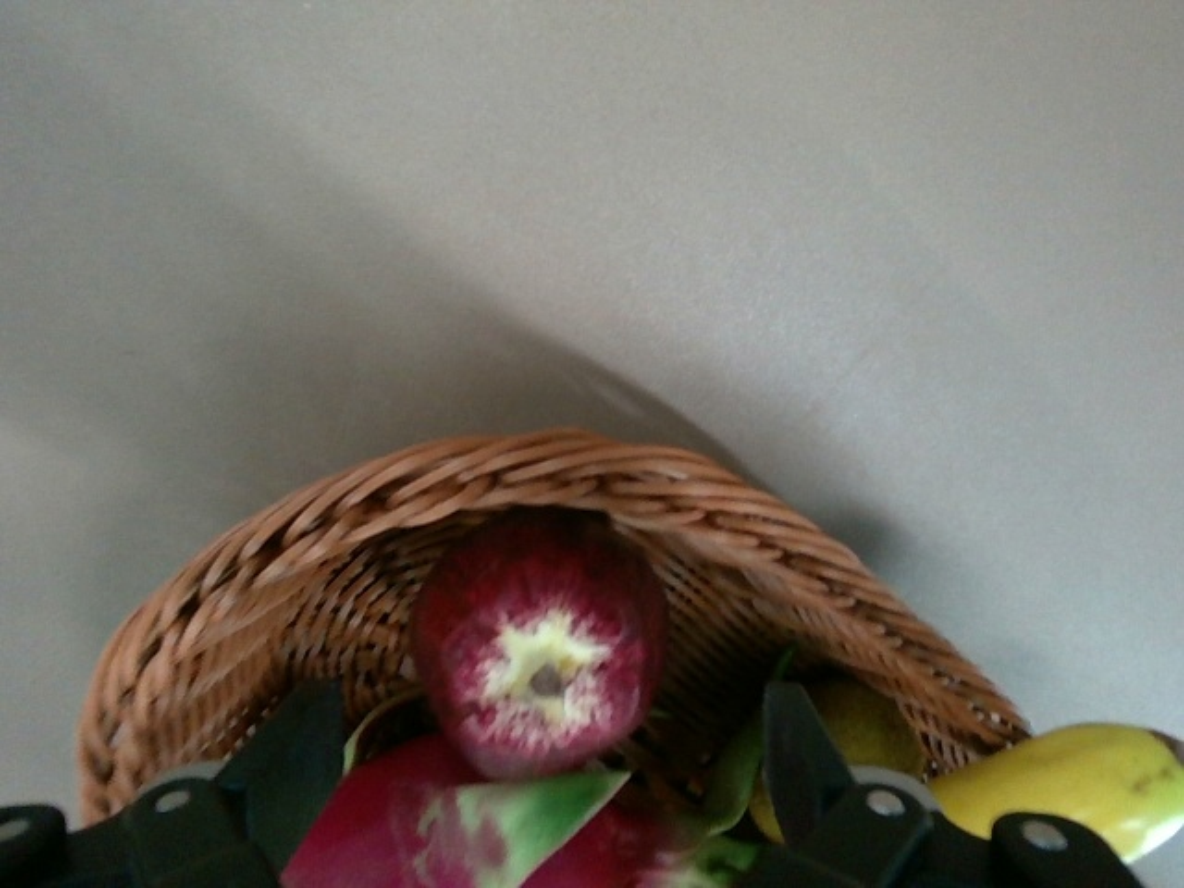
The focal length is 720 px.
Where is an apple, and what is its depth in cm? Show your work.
Position in the image: (541, 609)
Edge pixels: (429, 704), (654, 572)
Apparent size = sqrt((654 - 429)^2 + (704 - 572)^2) = 261 px
Real size: about 6.4 cm
Distance from the camera = focal length * real size / apparent size = 720 * 6.4 / 261 = 17.7 cm
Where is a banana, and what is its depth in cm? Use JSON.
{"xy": [1112, 777], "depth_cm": 19.8}
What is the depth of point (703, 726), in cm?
27.8
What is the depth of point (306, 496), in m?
0.169
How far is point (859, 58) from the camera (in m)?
0.203
